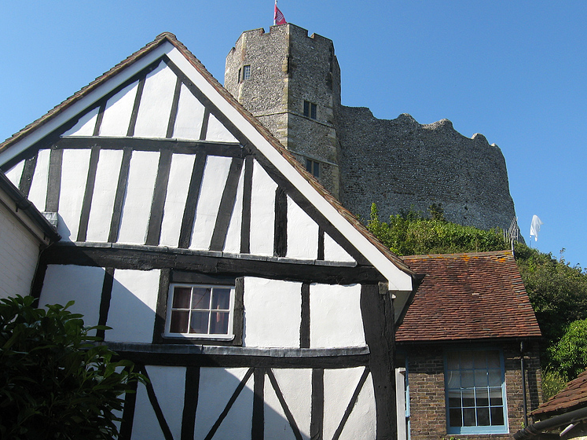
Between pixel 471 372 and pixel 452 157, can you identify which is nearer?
pixel 471 372

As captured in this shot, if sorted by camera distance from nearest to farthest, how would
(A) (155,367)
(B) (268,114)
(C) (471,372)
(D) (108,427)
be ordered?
(D) (108,427) < (A) (155,367) < (C) (471,372) < (B) (268,114)

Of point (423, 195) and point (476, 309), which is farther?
point (423, 195)

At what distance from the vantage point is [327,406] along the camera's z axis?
6.71m

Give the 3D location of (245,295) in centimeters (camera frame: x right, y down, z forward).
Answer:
(-53, 83, 709)

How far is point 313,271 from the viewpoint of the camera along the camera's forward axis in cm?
729

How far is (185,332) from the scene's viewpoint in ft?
22.8

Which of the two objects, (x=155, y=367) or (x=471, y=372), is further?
(x=471, y=372)

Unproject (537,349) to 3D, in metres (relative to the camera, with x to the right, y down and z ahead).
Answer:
(4.21, 2.22, 11.10)

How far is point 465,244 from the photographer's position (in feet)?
93.5

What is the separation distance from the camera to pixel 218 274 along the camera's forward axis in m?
7.16

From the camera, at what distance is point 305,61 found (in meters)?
33.2

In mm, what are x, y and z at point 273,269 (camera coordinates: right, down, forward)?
(-229, 560, 7230)

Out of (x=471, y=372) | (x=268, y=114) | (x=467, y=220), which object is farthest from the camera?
(x=467, y=220)

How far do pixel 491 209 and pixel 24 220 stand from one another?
1425 inches

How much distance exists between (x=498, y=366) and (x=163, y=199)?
6836 mm

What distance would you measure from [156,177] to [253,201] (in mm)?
1176

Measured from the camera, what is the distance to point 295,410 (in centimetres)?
666

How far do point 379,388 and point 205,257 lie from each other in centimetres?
237

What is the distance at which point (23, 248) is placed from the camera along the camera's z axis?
21.9 feet

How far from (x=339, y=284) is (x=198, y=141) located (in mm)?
2438

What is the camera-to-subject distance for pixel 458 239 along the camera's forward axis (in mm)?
28842

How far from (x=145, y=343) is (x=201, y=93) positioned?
3.21m
